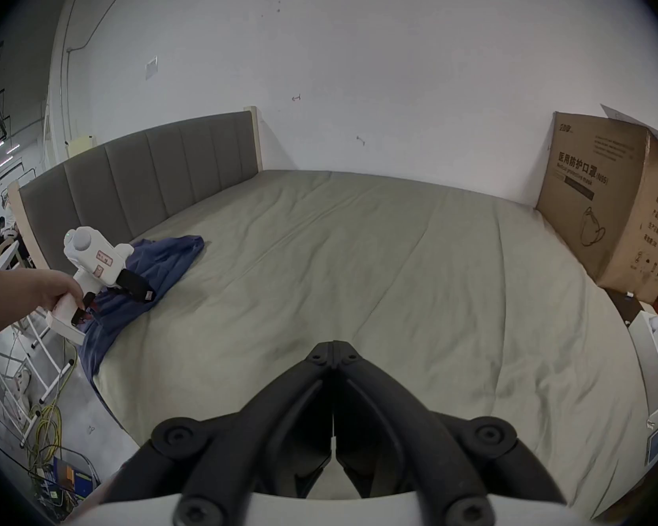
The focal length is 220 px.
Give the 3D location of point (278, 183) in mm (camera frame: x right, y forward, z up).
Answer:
(-226, 934, 350)

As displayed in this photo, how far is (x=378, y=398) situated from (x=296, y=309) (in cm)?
30.0

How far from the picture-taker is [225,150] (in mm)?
899

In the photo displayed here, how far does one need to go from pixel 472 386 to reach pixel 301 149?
1185 millimetres

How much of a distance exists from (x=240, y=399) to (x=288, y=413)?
23.4 cm

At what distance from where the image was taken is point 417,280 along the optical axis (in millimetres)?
401

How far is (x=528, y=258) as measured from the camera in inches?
17.32

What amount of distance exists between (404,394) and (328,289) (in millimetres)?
326

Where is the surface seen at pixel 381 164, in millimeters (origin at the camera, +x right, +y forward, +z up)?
(251, 980, 469)

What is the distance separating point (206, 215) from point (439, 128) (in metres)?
1.008

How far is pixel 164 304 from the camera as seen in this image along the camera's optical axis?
0.361m

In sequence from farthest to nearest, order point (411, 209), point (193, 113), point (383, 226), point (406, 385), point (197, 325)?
point (193, 113) > point (411, 209) > point (383, 226) > point (197, 325) > point (406, 385)

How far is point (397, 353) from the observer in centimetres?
28.4

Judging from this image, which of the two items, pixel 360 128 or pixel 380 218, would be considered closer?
pixel 380 218

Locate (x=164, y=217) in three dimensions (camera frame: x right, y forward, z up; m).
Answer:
(-0.629, 0.696, 0.166)

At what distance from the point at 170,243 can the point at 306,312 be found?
0.408m

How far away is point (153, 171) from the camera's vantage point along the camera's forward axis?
0.597m

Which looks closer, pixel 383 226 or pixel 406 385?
pixel 406 385

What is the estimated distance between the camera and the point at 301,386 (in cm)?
7.5

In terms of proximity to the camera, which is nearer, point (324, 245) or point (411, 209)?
point (324, 245)

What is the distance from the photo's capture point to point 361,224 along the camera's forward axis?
0.581m

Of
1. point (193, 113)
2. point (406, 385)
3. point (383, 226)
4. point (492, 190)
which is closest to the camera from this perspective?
point (406, 385)

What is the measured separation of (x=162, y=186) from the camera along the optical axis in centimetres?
65.6
